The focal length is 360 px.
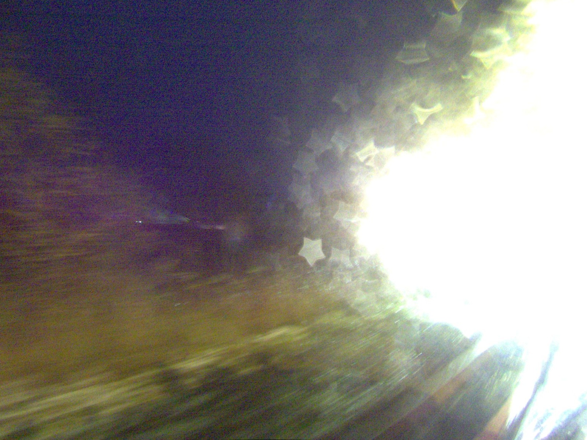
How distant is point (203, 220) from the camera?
30.6 m

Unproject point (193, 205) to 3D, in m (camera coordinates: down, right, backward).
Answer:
(-1.19, -8.47, -30.58)

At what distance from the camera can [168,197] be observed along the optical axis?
4554cm

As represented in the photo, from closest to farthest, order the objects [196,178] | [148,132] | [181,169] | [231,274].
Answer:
[148,132] → [231,274] → [181,169] → [196,178]

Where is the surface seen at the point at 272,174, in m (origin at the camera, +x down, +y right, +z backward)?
(-7.44, -3.61, -62.12)

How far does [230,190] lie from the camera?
30.9m

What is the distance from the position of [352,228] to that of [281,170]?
3850 centimetres

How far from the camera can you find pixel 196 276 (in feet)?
97.3

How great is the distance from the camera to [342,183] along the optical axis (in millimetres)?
29559

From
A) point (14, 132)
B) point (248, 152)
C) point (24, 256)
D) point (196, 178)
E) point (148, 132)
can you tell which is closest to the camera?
point (24, 256)

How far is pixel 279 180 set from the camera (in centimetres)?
6184

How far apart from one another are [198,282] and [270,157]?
37.2 metres

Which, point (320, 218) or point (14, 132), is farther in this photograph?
point (320, 218)

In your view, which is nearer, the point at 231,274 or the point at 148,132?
the point at 148,132

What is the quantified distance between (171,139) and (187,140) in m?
4.39

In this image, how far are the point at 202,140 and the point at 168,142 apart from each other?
7015 millimetres

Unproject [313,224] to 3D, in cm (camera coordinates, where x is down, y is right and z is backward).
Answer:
(33, 150, -2729)

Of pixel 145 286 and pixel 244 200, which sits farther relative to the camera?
pixel 145 286

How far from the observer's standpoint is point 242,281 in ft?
89.3

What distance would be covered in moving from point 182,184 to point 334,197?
3255cm

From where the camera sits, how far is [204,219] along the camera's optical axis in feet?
87.7

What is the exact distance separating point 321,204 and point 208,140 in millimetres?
29249

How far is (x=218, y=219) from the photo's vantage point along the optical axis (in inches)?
1066
